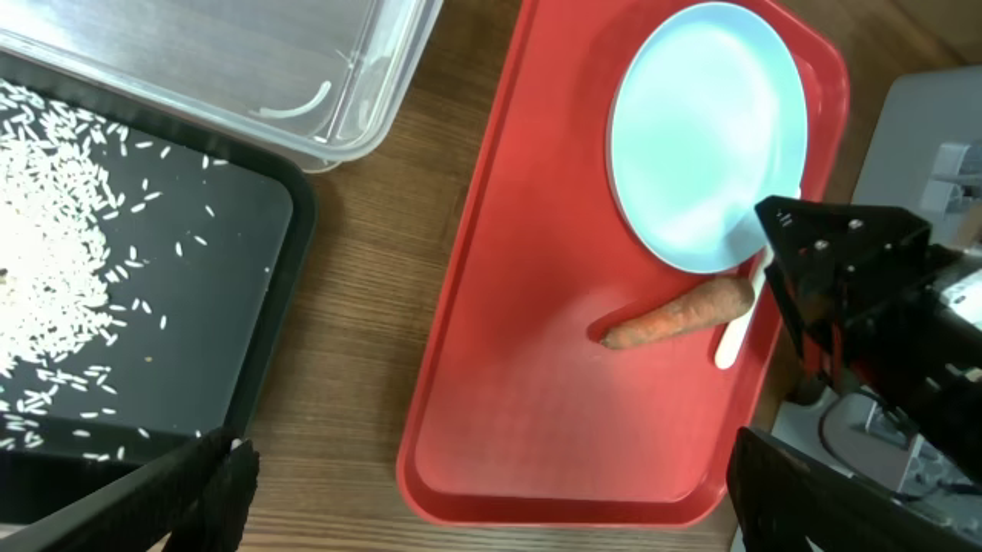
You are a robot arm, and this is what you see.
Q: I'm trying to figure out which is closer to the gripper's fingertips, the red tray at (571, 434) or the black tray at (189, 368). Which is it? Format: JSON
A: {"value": "black tray"}
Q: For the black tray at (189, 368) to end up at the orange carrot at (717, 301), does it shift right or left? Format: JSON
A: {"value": "right"}
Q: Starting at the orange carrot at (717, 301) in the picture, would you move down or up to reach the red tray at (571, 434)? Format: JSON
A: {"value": "down"}
